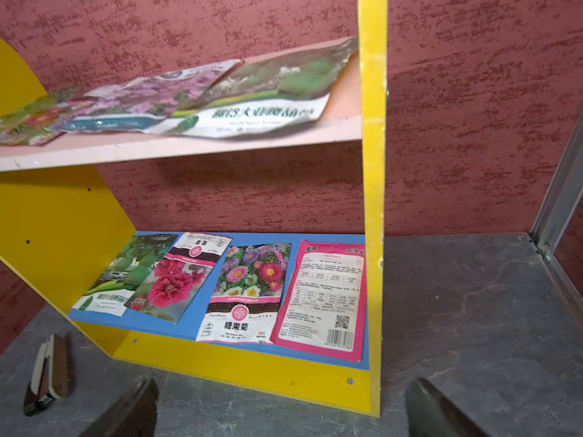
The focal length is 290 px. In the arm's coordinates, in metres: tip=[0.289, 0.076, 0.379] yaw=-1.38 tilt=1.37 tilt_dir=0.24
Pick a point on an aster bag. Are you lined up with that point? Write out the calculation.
Aster bag: at (249, 289)
Where the gripper would land, going straight down: below the picture
Error right in the picture ~ -0.095 m
Error up in the picture ~ 0.246 m
Picture right, in the arm's axes = (cos(yaw), sin(yaw)) = (cos(-1.38), sin(-1.38)) = (0.190, -0.982)
Picture up, in the arm's axes = (-sin(yaw), cos(yaw)) = (0.982, 0.190)
Move = error right * picture right + error up * picture up = -0.095 * (0.190, -0.982) + 0.246 * (0.982, 0.190) = (0.224, 0.140) m
New position = tip + move = (0.289, 0.076) + (0.224, 0.140) = (0.513, 0.216) m
Length of the move = sqrt(0.224**2 + 0.140**2) = 0.264 m
Lined up (within 0.02 m)? 0.264 >= 0.02, so no
